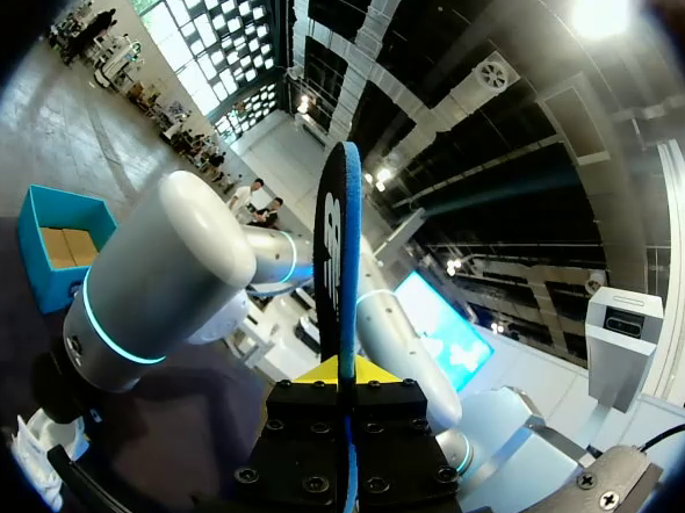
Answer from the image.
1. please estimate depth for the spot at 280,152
Estimated at 846.7 centimeters.
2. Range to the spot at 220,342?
It's about 91.0 centimeters away.
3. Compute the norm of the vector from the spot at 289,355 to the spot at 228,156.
Somewhere around 784.4 centimeters.
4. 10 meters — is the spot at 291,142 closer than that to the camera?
Yes.
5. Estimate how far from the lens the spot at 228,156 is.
I'd estimate 785.9 centimeters.
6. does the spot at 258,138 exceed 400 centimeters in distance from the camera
Yes.
